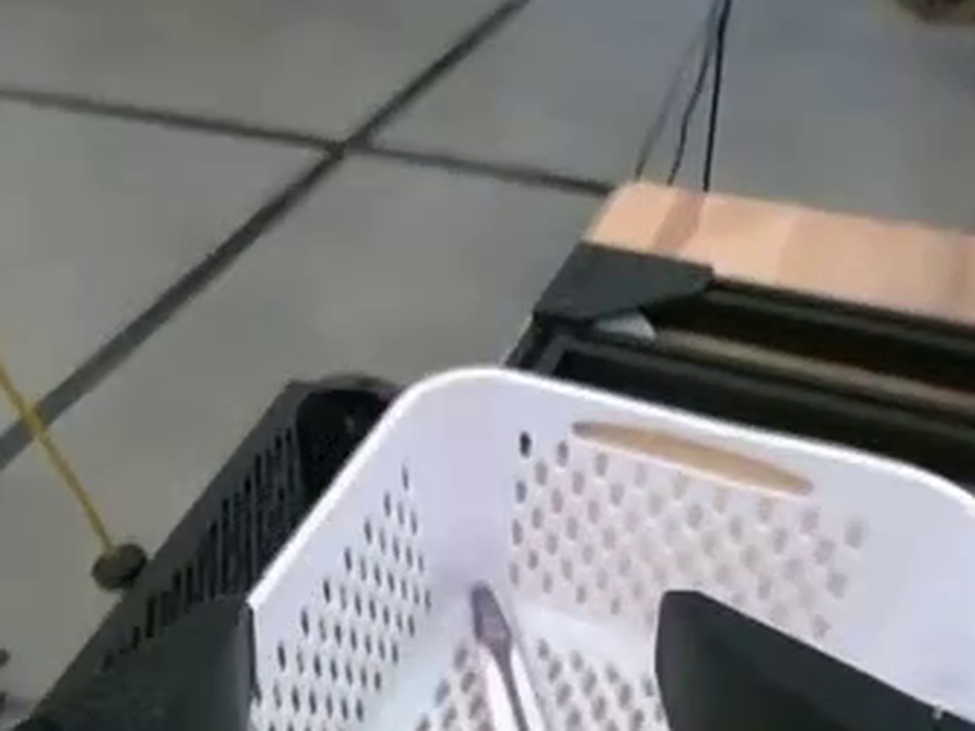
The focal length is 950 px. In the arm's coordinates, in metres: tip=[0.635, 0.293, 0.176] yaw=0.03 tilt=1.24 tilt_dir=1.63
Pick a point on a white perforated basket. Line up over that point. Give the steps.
White perforated basket: pixel (647, 554)
Going straight down, the gripper lands: below the picture
Offset right in the picture ≈ 0.061 m
Offset up in the picture ≈ 0.120 m
Picture right, in the arm's axes = (cos(yaw), sin(yaw)) = (cos(0.03), sin(0.03)) = (1.000, 0.030)
Picture up, in the arm's axes = (-sin(yaw), cos(yaw)) = (-0.030, 1.000)
Move = offset right × picture right + offset up × picture up = 0.061 × (1.000, 0.030) + 0.120 × (-0.030, 1.000) = (0.057, 0.122) m
New position = tip + move = (0.635, 0.293) + (0.057, 0.122) = (0.692, 0.415) m
Length of the move = √(0.057² + 0.122²) = 0.135 m
Lined up to begin with (within 0.02 m)? 0.135 ≥ 0.02, so no
